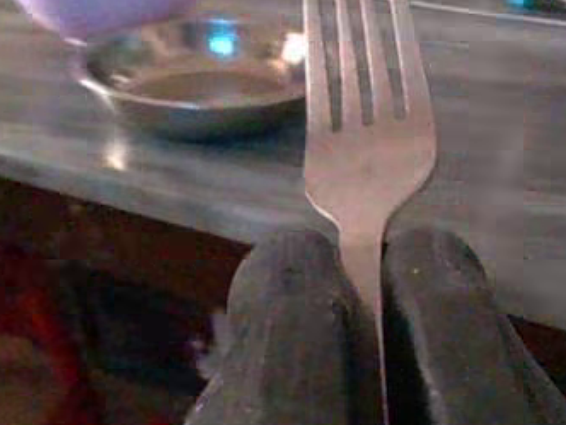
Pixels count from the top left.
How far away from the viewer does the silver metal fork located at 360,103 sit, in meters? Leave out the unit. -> 0.122
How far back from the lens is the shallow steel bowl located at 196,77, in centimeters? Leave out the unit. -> 39.2
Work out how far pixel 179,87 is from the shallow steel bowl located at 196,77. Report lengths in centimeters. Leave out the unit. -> 1.4
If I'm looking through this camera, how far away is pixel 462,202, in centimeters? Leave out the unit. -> 30.6
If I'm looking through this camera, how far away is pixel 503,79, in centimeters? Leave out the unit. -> 43.9
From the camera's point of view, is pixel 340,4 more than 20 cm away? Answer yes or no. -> No
